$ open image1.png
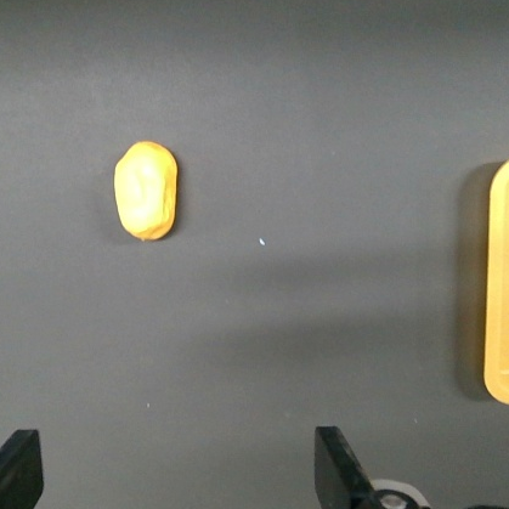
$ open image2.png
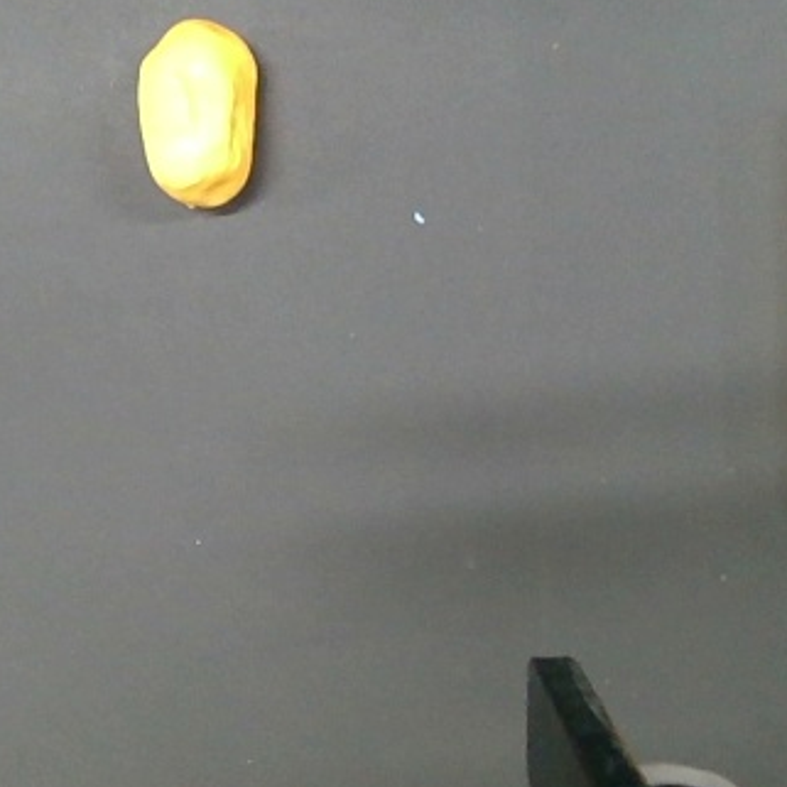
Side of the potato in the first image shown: left.
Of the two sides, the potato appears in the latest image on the left.
